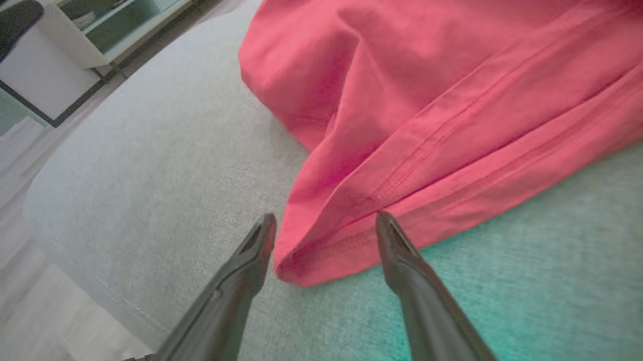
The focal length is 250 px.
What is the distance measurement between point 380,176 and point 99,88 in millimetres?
2361

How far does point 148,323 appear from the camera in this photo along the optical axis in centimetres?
14.5

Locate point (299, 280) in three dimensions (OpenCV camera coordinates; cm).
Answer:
(-1.1, 3.9, 12.1)

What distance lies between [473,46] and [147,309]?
0.772 ft

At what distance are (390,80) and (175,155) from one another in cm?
18.5

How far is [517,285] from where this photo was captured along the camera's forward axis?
0.094m

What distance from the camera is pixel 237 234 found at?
0.150 m

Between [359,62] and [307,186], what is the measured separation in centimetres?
6.4

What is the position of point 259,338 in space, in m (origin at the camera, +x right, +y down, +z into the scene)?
(-0.030, 0.067, 0.119)

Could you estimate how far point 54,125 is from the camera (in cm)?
153.1

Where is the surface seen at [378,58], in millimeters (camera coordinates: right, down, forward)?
(27, -70, 120)

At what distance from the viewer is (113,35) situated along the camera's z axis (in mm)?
1539

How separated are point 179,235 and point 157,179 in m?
0.069

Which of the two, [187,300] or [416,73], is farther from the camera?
[187,300]

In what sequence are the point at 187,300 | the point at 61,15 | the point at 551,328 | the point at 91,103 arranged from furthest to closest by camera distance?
the point at 91,103 → the point at 61,15 → the point at 187,300 → the point at 551,328

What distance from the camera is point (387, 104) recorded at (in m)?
0.120

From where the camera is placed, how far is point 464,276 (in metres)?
0.101

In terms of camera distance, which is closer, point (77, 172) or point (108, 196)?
point (108, 196)

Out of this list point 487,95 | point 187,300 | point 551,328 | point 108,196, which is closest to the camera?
point 551,328

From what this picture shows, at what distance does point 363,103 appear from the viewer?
11.5 cm

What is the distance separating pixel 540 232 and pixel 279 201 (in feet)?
0.415

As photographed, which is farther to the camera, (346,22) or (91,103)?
(91,103)

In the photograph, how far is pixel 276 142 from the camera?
0.174 m
